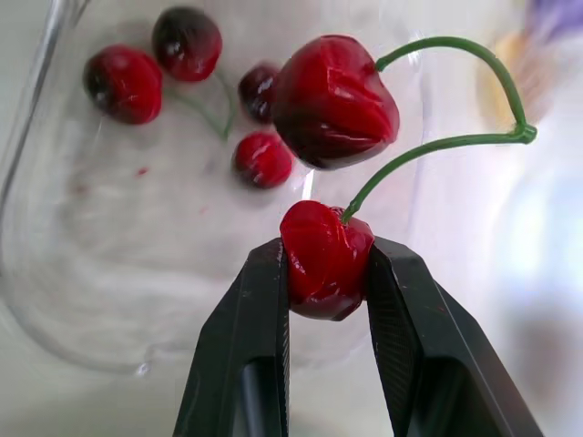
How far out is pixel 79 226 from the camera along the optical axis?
0.15 meters

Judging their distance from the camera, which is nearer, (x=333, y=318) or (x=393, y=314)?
(x=393, y=314)

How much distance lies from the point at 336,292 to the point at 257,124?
0.424 feet

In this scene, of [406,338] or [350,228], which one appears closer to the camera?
[406,338]

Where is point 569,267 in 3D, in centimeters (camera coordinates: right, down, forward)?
(25.6, 4.2, 32.6)

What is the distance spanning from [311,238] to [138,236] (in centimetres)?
11.4

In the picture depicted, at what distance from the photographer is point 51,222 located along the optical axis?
146mm

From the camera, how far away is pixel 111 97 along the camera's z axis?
14.0cm

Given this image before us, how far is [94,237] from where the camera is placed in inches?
6.19

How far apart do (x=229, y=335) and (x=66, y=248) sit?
121 mm

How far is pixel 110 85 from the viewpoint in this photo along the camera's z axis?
138 mm

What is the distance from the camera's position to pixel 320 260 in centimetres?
8.3

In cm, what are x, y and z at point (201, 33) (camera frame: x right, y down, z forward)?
(-3.8, -8.1, 15.3)

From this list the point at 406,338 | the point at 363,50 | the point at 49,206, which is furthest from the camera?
the point at 49,206

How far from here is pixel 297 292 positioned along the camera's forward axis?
0.09 meters

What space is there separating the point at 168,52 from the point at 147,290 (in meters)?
0.11

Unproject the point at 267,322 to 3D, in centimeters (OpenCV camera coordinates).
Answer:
(-0.4, 1.8, 6.4)

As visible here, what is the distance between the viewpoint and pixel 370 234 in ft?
0.30

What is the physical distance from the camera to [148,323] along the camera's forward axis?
0.17 m

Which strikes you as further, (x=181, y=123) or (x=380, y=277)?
(x=181, y=123)

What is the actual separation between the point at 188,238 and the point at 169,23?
0.10m

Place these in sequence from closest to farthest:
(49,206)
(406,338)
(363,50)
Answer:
(406,338) → (363,50) → (49,206)

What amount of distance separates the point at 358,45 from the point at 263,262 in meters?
0.06
